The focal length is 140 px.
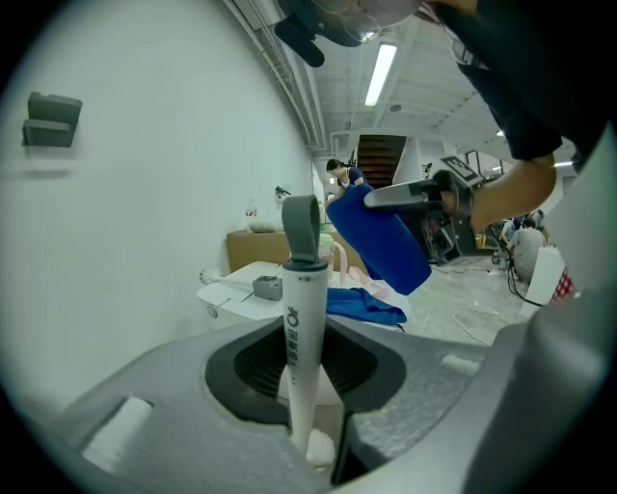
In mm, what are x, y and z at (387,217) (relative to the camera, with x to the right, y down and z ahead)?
(107, -34, 175)

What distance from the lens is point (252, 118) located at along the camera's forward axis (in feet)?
3.37

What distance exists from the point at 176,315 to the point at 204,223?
0.47 metres

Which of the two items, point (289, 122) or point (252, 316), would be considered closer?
point (252, 316)

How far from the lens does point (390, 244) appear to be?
0.17m

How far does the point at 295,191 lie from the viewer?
2412mm

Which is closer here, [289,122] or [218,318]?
[218,318]

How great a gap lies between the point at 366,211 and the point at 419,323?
1291 millimetres

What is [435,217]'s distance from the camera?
0.514ft

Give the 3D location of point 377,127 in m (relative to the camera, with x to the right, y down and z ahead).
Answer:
(1.685, -2.708, 2.663)

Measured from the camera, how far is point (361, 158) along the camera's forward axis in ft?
12.32

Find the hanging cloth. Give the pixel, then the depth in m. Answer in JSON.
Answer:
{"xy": [380, 242], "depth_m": 0.175}

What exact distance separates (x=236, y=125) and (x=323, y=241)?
111.0 cm

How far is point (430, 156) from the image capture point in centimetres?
289.1

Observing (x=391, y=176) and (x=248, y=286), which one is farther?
(x=391, y=176)

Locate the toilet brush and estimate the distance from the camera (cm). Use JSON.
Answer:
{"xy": [298, 317], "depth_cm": 8.1}

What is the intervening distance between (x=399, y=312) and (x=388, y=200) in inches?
12.84

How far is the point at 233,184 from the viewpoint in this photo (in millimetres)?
894

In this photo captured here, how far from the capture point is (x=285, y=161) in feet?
6.38
